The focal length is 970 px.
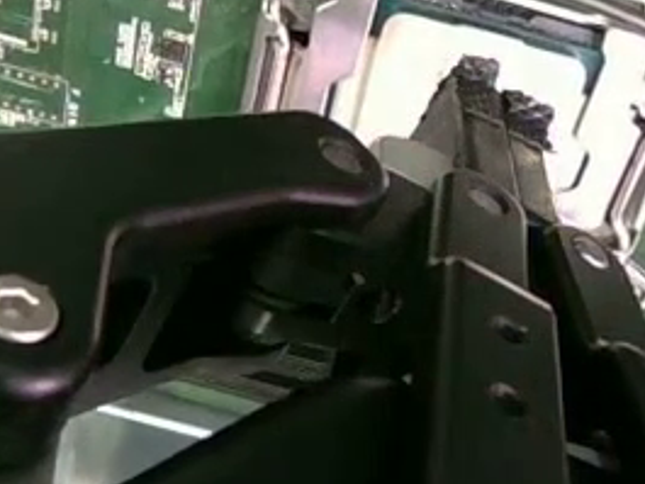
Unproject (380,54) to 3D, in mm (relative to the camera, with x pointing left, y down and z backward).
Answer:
(-11, -34, -176)

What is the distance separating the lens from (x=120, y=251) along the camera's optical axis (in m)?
0.09

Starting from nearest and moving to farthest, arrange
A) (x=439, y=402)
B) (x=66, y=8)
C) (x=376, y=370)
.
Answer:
(x=439, y=402) < (x=376, y=370) < (x=66, y=8)

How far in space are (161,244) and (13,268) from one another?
0.057 ft

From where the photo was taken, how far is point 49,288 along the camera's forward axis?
3.04 inches

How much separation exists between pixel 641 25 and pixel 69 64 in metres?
0.11

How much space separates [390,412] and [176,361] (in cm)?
2.7

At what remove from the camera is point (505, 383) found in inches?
3.28

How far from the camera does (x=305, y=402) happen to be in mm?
84

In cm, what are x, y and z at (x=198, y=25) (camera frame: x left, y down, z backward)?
(2.4, -4.2, -18.7)

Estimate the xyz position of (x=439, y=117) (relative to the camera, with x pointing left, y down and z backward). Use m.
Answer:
(-0.018, -0.019, -0.149)

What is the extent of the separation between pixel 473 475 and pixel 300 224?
1.62 inches

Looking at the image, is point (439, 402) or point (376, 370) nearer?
point (439, 402)

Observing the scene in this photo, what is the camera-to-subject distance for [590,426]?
98 mm

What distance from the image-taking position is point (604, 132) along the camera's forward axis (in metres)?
0.18

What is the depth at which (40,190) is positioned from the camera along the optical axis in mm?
86

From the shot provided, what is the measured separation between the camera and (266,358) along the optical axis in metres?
0.11

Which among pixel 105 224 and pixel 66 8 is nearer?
pixel 105 224

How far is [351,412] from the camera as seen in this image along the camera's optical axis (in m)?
0.09

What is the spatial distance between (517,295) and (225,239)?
0.099ft

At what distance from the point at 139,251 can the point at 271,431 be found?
0.02 metres

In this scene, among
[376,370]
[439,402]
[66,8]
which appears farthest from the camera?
[66,8]
